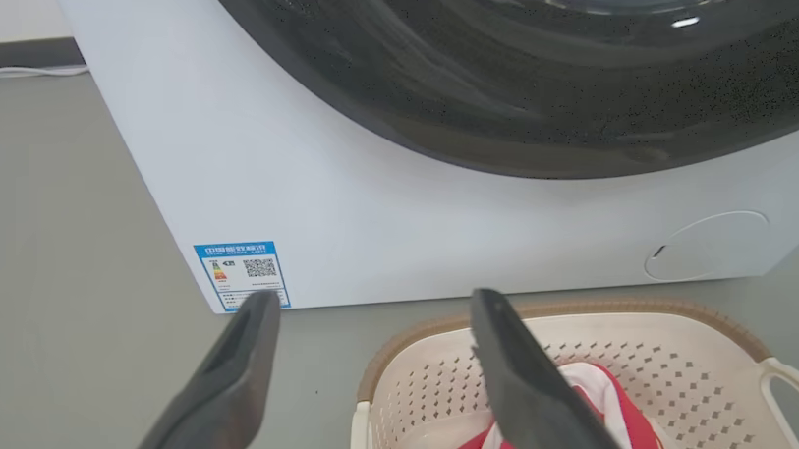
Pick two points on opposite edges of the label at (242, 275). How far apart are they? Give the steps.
Actual size ≈ 6.6 cm
Edge pixels: (210, 278), (281, 273)
Apparent size = √((281 - 210)² + (278 - 273)²) = 71 px
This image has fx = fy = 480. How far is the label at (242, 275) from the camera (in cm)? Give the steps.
Depth = focal length × actual size / apparent size = 480 × 6.6 / 71 = 44.6 cm
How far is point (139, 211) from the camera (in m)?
0.62
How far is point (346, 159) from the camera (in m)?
0.34
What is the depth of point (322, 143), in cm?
32.8
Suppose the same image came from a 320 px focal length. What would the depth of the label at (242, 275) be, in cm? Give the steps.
Depth = focal length × actual size / apparent size = 320 × 6.6 / 71 = 29.7 cm
